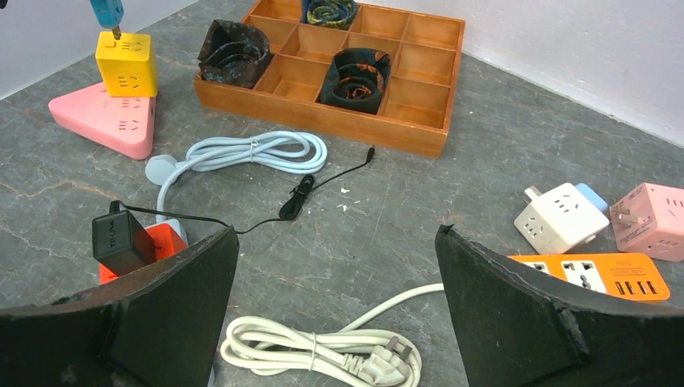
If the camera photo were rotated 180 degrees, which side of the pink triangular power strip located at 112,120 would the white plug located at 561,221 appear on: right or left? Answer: left
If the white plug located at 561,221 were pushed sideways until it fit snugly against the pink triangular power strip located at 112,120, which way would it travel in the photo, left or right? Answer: left
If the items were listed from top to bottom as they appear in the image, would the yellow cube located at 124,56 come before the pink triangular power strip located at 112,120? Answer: yes
